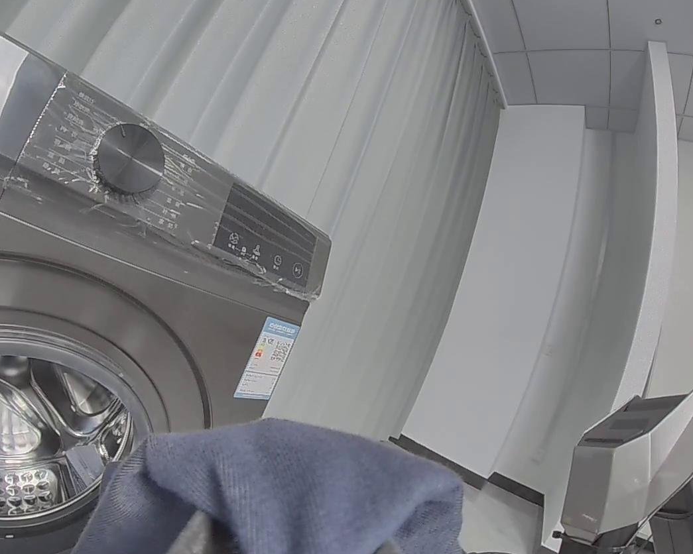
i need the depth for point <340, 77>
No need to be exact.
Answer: ~4 ft
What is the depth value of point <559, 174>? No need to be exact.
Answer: ~8 ft
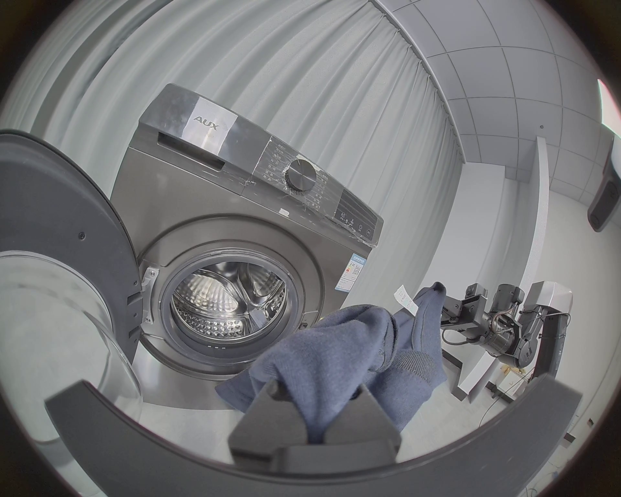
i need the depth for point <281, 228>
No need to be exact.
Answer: ~1 ft
